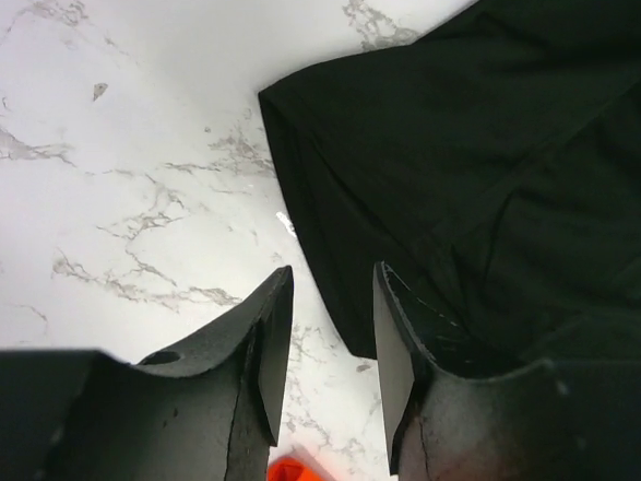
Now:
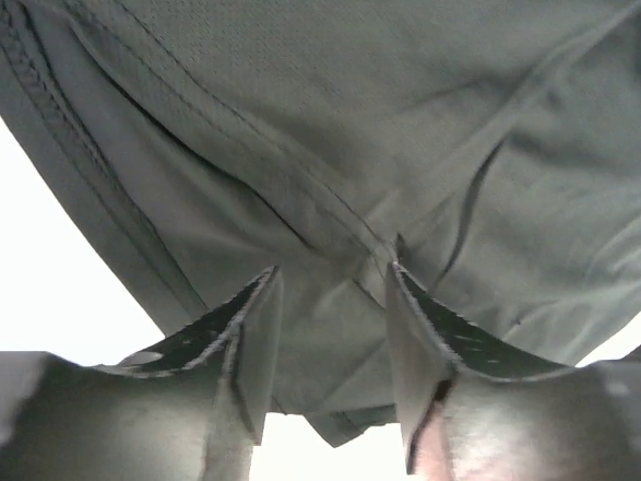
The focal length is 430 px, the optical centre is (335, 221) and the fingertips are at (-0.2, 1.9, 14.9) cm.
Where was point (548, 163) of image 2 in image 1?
[550, 208]
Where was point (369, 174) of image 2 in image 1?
[432, 207]
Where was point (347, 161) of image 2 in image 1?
[419, 199]
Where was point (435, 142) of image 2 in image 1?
[467, 192]
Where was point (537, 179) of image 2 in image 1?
[543, 218]
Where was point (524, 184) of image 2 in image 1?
[534, 220]
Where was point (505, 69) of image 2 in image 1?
[508, 154]
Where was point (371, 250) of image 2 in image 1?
[434, 251]
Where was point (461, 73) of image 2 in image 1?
[481, 156]
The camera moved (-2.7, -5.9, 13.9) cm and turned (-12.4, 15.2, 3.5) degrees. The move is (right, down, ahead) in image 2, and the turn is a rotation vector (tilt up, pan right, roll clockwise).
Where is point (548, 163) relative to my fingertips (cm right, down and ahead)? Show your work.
Match in image 1: (550, 208)
Lens distortion: small
Without the rotation = (550, 208) rotated by (12.4, -15.2, -3.5) degrees = (422, 109)
Disparity in x = 422 - 548 = -126 px
Pixels from centre = 422 - 335 = 87 px
Depth = (focal length * move right - pixels from centre * move ahead) / disparity = (430 * (-2.7) - 87 * 13.9) / (-126) = (-1161 - 1209.3) / (-126) = -2370.3 / (-126) = 18.8 cm
Right of the camera = (x - centre x) * depth / focal length = (548 - 335) * 18.8 / 430 = 9.3 cm
Down from the camera = (y - centre y) * depth / focal length = (163 - 221) * 18.8 / 430 = -2.5 cm
From the fingertips = (right, down, depth) - fingertips = (9.3, -2.5, 18.8) - (-0.2, 1.9, 14.9) = (9.5, -4.4, 3.9) cm
If I closed now, would that point be between the fingertips? no
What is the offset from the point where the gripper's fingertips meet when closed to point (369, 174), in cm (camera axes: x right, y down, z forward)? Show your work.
Match in image 1: (432, 207)
Lens distortion: small
Without the rotation = (432, 207) rotated by (12.4, -15.2, -3.5) degrees = (313, 110)
Disparity in y = 110 - 174 = -64 px
Pixels from centre = 110 - 221 = -111 px
Depth = (focal length * move down - pixels from centre * move ahead) / disparity = (430 * (-5.9) - (-111) * 13.9) / (-64) = (-2537 - (-1542.9)) / (-64) = -994.1 / (-64) = 15.5 cm
Right of the camera = (x - centre x) * depth / focal length = (369 - 335) * 15.5 / 430 = 1.2 cm
Down from the camera = (y - centre y) * depth / focal length = (174 - 221) * 15.5 / 430 = -1.7 cm
From the fingertips = (right, down, depth) - fingertips = (1.2, -1.7, 15.5) - (-0.2, 1.9, 14.9) = (1.4, -3.6, 0.6) cm
If I closed now, would that point be between the fingertips? no
